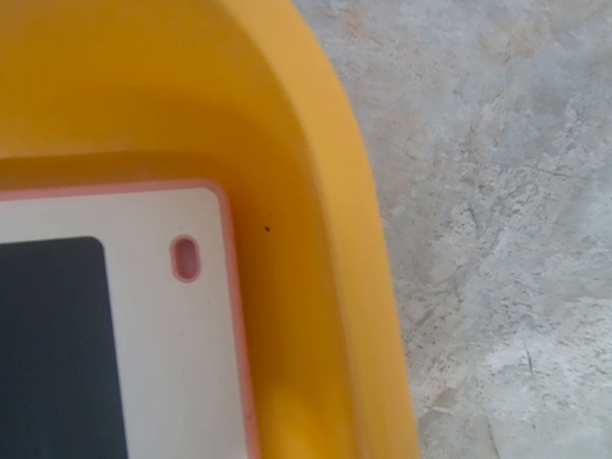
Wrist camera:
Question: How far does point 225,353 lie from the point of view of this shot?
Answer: 12.0 centimetres.

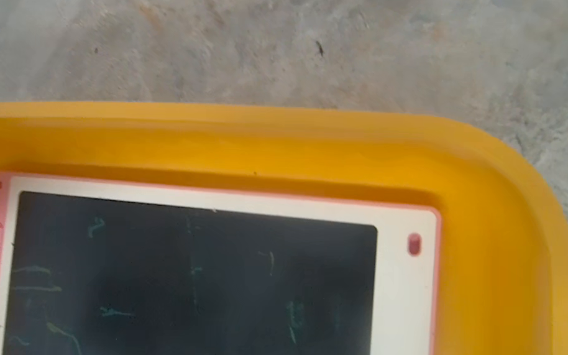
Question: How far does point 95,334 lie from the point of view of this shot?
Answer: 24.5 centimetres.

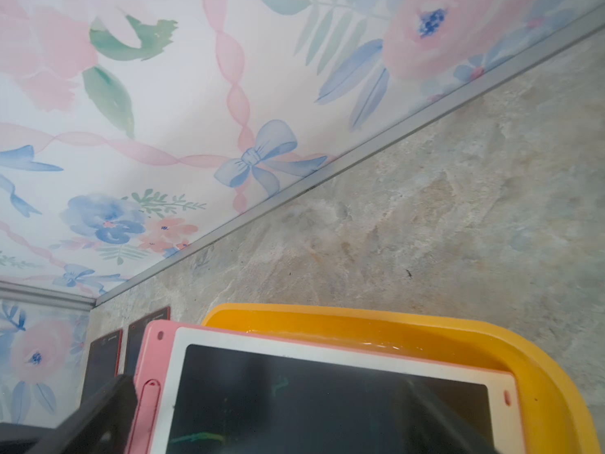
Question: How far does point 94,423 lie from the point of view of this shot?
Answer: 6.6 centimetres.

